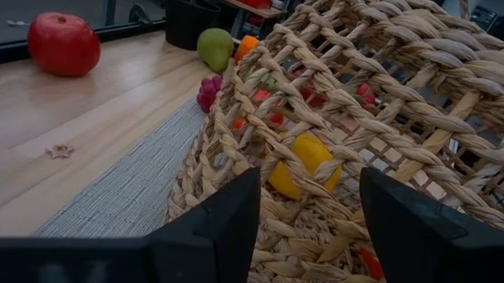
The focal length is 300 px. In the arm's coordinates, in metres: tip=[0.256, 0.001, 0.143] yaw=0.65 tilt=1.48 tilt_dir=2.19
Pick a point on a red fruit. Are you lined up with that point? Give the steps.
Red fruit: pixel (62, 40)
Going straight down, the gripper lands at: (270, 262)
Gap right in the image ≈ -0.280 m
Gap up in the image ≈ 0.292 m
Image right, in the arm's axes = (cos(yaw), sin(yaw)) = (cos(0.65), sin(0.65)) = (0.796, 0.605)
Image up, in the arm's axes = (-sin(yaw), cos(yaw)) = (-0.605, 0.796)
Move = gap right · image right + gap up · image up = -0.280 · (0.796, 0.605) + 0.292 · (-0.605, 0.796) = (-0.400, 0.063) m
Goal = tip + move = (0.256, 0.001) + (-0.400, 0.063) = (-0.144, 0.064) m
Distance to move = √((-0.400)² + 0.063²) = 0.405 m
Lined up (within 0.02 m)? 0.405 ≥ 0.02, so no
